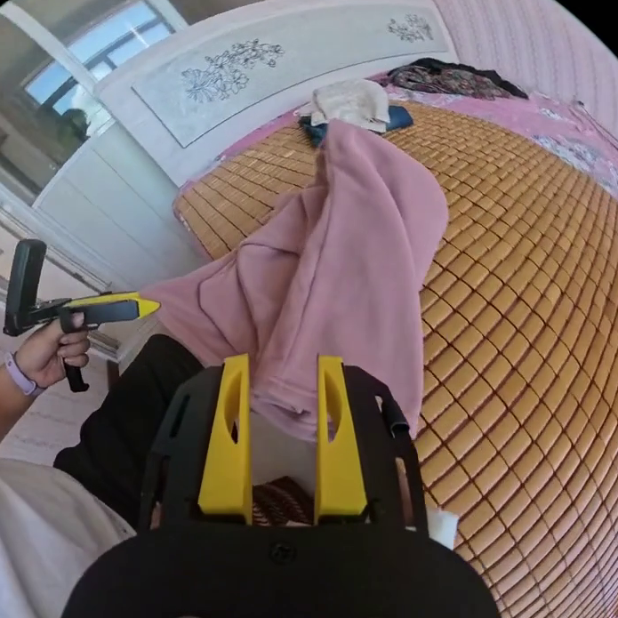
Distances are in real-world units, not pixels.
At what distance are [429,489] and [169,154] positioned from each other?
1.10 meters

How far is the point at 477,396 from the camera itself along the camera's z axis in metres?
0.22

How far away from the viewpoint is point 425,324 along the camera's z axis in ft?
0.90

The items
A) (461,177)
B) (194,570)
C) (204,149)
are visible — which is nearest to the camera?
(194,570)

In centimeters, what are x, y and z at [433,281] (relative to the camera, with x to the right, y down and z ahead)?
(15.8, -3.9, 30.0)

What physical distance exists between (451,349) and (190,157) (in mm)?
997

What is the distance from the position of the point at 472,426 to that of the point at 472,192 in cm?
37.7

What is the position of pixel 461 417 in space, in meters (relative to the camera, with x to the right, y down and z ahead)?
(0.157, 0.102, 0.211)

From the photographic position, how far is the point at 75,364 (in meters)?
0.23

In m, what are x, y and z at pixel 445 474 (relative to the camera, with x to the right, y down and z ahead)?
(0.138, 0.152, 0.187)

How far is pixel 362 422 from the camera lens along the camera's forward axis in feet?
0.25

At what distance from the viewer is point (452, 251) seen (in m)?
0.32

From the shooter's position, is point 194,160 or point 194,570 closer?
point 194,570

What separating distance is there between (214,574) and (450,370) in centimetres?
27.2

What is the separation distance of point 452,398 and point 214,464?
246mm

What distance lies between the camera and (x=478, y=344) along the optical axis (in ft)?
0.80

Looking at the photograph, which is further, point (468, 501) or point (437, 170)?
point (437, 170)

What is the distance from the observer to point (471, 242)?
315mm

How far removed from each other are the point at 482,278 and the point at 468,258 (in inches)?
1.42

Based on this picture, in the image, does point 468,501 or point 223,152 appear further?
point 223,152

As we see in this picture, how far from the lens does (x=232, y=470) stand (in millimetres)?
57

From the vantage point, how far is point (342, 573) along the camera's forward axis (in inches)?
1.23

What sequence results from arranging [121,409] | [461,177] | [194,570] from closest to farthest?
[194,570]
[121,409]
[461,177]
